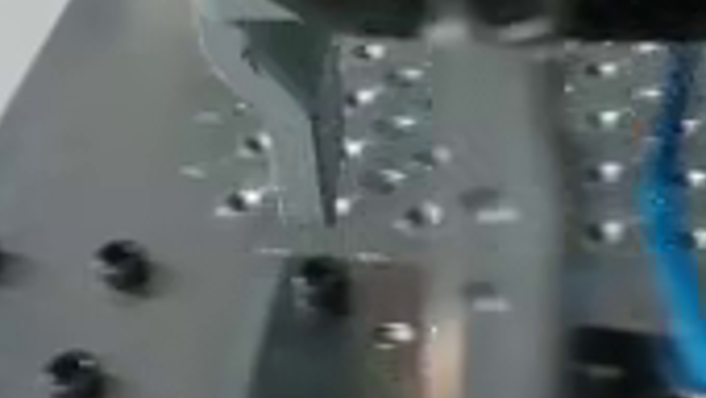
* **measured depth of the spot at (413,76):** 320 mm
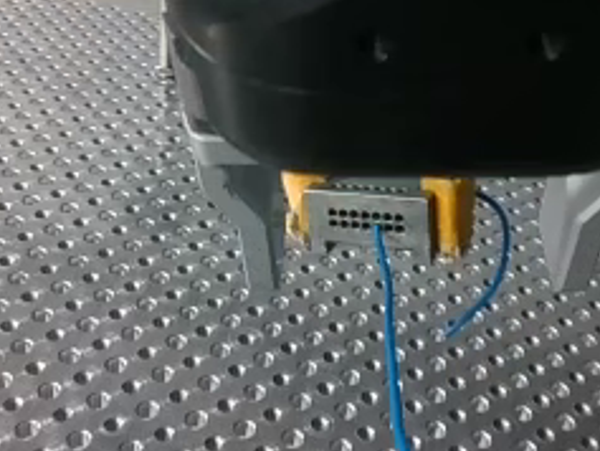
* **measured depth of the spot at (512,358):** 376 mm
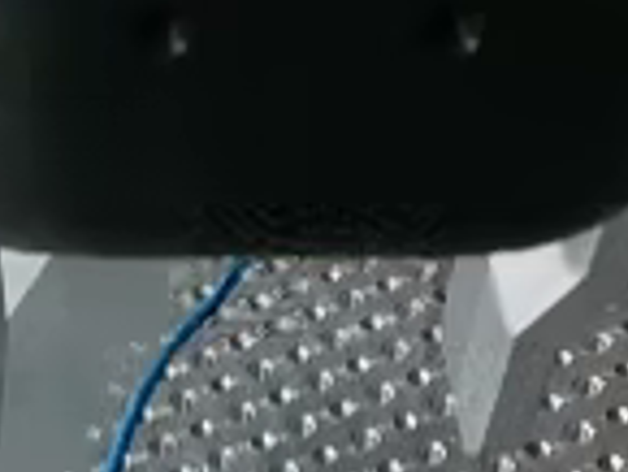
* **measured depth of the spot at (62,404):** 420 mm
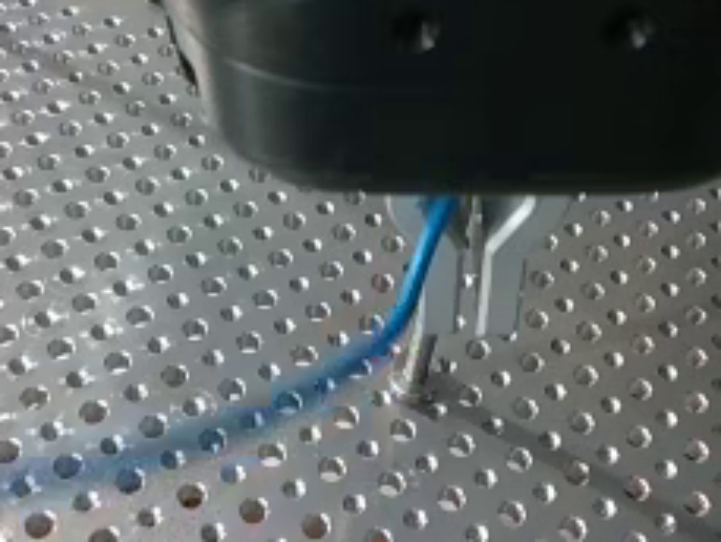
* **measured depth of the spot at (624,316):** 363 mm
